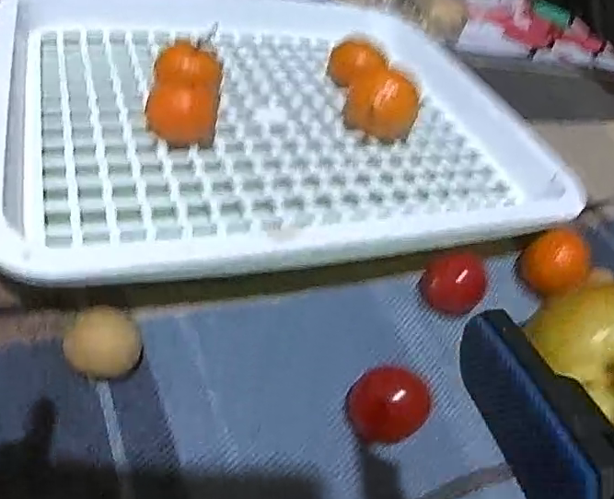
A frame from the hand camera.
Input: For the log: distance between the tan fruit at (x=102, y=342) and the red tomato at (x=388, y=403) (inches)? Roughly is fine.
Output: 4 in
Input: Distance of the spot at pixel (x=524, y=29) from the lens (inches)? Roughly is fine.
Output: 26 in
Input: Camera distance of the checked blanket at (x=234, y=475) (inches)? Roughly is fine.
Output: 7 in
